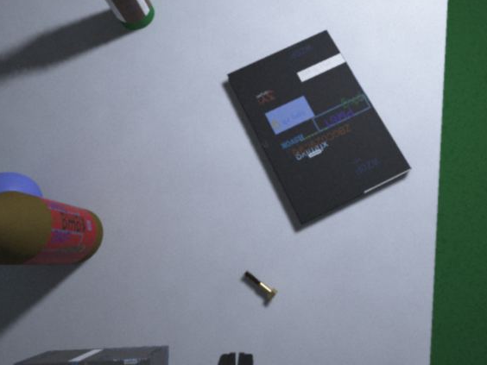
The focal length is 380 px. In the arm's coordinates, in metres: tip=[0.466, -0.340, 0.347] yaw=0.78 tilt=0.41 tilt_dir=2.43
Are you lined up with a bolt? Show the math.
Bolt: pixel (262, 286)
Where the gripper would land: (272, 291)
Gap right in the image ~ -0.010 m
Gap up in the image ~ 0.004 m
Image right, in the arm's axes = (cos(yaw), sin(yaw)) = (cos(0.78), sin(0.78)) = (0.711, 0.703)
Image up, in the arm's axes = (-sin(yaw), cos(yaw)) = (-0.703, 0.711)
Move = gap right * image right + gap up * image up = -0.010 * (0.711, 0.703) + 0.004 * (-0.703, 0.711) = (-0.010, -0.004) m
Target = tip + move = (0.466, -0.340) + (-0.010, -0.004) = (0.456, -0.344) m
Distance to move = sqrt((-0.010)**2 + (-0.004)**2) = 0.011 m
Lined up (within 0.02 m)? 0.011 < 0.02, so yes
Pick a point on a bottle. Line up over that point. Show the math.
Bottle: pixel (43, 231)
Where the gripper would land: (272, 291)
Gap right in the image ~ -0.181 m
Gap up in the image ~ 0.051 m
Image right, in the arm's axes = (cos(yaw), sin(yaw)) = (cos(0.78), sin(0.78)) = (0.711, 0.703)
Image up, in the arm's axes = (-sin(yaw), cos(yaw)) = (-0.703, 0.711)
Move = gap right * image right + gap up * image up = -0.181 * (0.711, 0.703) + 0.051 * (-0.703, 0.711) = (-0.165, -0.091) m
Target = tip + move = (0.466, -0.340) + (-0.165, -0.091) = (0.301, -0.431) m
Distance to move = sqrt((-0.165)**2 + (-0.091)**2) = 0.188 m
Lined up to begin with (within 0.02 m)? 0.188 >= 0.02, so no
